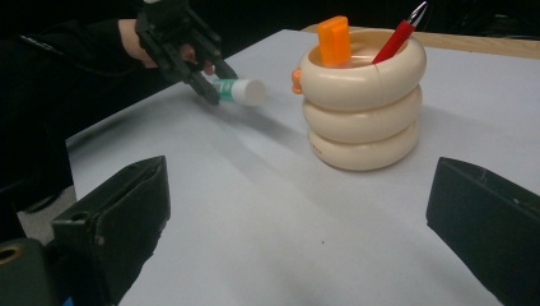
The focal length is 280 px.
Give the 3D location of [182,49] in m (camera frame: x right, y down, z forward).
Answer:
(-0.108, -0.128, 0.342)

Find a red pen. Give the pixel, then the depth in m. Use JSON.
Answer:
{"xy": [397, 38], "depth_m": 0.211}

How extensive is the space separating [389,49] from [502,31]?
2.005 metres

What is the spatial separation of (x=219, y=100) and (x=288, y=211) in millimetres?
149

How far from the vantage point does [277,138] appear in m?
0.325

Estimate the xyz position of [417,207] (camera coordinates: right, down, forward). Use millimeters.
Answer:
(113, 42, 212)

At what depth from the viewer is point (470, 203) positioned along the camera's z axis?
0.072 m

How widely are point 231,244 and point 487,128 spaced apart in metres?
0.255

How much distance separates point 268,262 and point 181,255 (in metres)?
0.077

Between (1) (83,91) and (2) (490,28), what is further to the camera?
(2) (490,28)

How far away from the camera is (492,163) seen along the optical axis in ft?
0.737

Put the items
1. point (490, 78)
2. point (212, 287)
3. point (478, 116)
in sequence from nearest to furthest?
point (212, 287)
point (478, 116)
point (490, 78)

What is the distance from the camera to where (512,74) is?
307 millimetres

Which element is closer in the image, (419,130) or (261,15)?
(419,130)

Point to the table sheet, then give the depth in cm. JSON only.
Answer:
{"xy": [255, 211], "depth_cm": 24.9}

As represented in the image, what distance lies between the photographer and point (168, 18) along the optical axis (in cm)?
31.2

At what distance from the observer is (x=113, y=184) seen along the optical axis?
7.0 centimetres

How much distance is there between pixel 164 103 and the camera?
48.6 centimetres

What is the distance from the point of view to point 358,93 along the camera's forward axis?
7.73 inches
